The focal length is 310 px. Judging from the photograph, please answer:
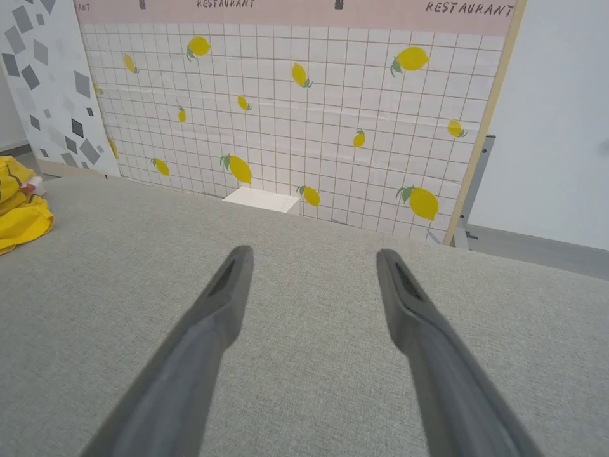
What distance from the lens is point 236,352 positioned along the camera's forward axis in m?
0.25

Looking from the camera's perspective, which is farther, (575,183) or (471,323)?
(575,183)

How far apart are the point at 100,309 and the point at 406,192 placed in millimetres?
771

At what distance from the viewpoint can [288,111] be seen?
0.88 metres

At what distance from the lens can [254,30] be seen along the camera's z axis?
804 mm

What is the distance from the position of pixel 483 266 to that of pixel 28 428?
1.454 ft

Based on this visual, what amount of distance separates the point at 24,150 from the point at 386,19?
1.98m

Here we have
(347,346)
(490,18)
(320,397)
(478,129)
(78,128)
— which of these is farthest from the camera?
(78,128)

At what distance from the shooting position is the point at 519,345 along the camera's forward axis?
0.27 metres

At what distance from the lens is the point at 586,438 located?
203 millimetres

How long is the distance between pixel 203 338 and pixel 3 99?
2.17m

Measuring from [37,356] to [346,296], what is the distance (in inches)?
10.39

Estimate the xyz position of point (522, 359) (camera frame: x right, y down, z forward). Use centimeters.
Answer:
(18.0, 10.8, 25.4)

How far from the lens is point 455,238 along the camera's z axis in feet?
3.12

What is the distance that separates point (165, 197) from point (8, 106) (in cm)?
175.3

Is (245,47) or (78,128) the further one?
(78,128)

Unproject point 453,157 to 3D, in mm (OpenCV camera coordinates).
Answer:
(374, -177, 782)

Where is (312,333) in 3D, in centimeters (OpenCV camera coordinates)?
(0.7, 8.9, 26.5)

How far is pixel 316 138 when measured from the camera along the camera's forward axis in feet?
2.91

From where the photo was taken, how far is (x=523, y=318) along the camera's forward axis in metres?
0.30

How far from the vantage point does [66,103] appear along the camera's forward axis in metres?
1.16

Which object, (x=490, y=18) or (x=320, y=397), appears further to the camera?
(x=490, y=18)

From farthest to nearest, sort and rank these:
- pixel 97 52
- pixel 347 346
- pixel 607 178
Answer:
pixel 97 52 → pixel 607 178 → pixel 347 346
